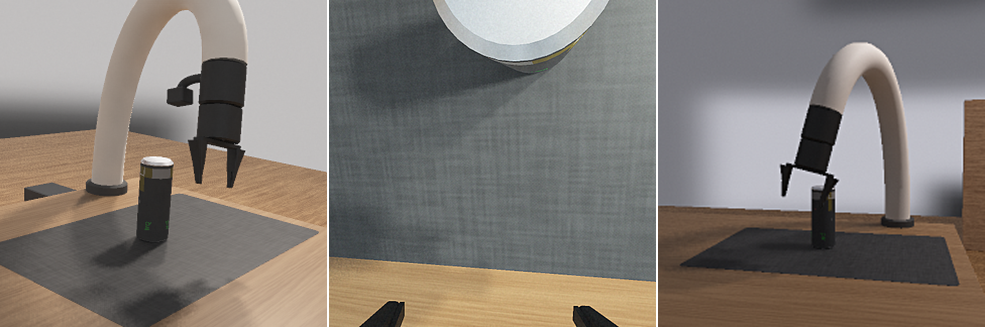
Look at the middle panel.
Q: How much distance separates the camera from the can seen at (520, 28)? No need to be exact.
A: 8 cm
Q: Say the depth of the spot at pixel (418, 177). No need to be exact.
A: 25 cm
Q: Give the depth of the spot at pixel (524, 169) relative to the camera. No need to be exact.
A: 23 cm
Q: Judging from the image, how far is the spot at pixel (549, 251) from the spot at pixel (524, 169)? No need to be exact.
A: 7 cm
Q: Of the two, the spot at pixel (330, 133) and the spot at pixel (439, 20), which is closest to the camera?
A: the spot at pixel (439, 20)
